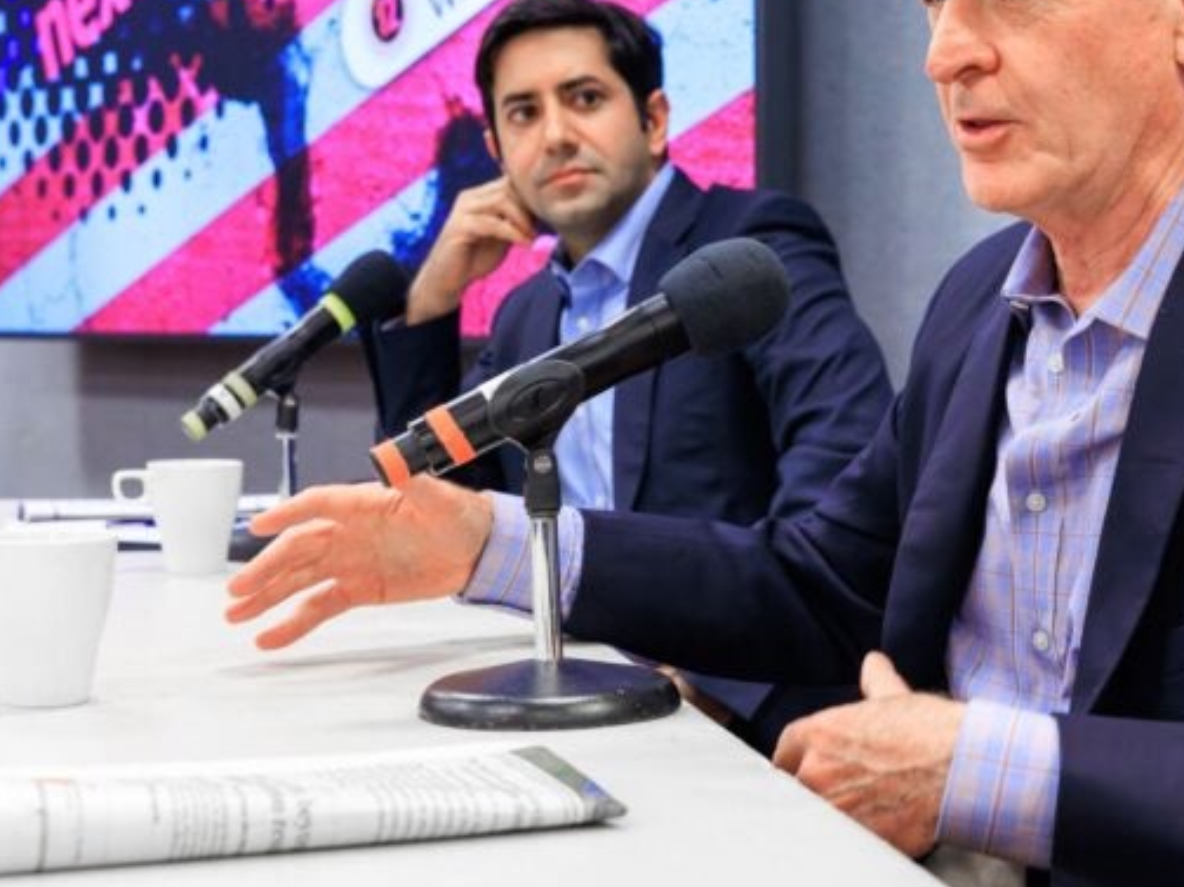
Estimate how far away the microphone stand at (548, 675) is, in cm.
126.3
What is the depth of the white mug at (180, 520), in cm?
187.8
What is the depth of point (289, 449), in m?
2.194
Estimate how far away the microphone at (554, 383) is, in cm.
129.7
